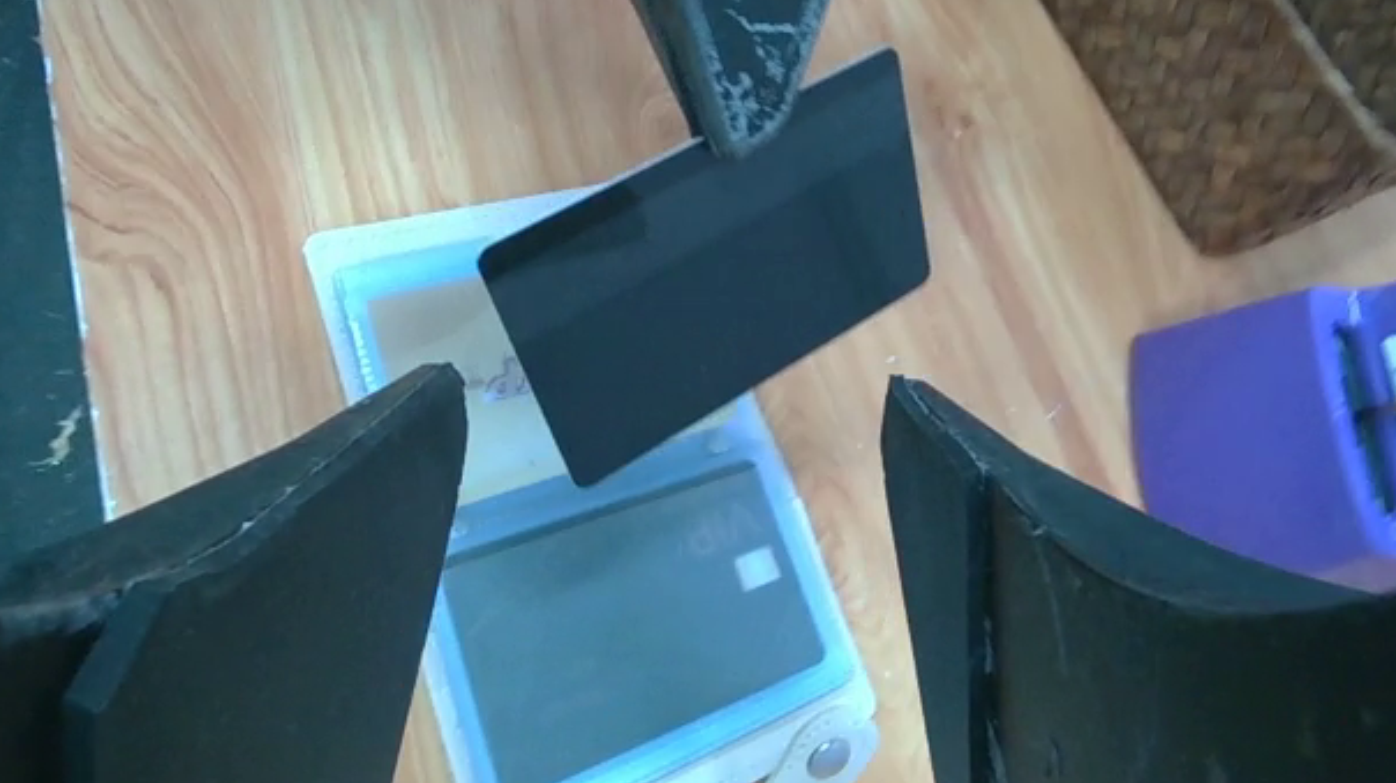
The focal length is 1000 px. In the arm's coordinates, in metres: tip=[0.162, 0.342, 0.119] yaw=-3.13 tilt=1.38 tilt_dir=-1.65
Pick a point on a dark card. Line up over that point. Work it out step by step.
Dark card: pixel (708, 269)
Going straight down, the gripper lands at: (609, 449)
Error right in the picture ≈ 0.009 m
Error up in the picture ≈ 0.028 m
Picture right, in the arm's axes = (cos(yaw), sin(yaw)) = (cos(-3.13), sin(-3.13)) = (-1.000, -0.012)
Picture up, in the arm's axes = (-sin(yaw), cos(yaw)) = (0.012, -1.000)
Move = error right * picture right + error up * picture up = 0.009 * (-1.000, -0.012) + 0.028 * (0.012, -1.000) = (-0.009, -0.028) m
New position = tip + move = (0.162, 0.342) + (-0.009, -0.028) = (0.153, 0.314) m
Distance to move = sqrt((-0.009)^2 + (-0.028)^2) = 0.029 m
Lined up before moving (within 0.02 m)? 0.029 >= 0.02, so no
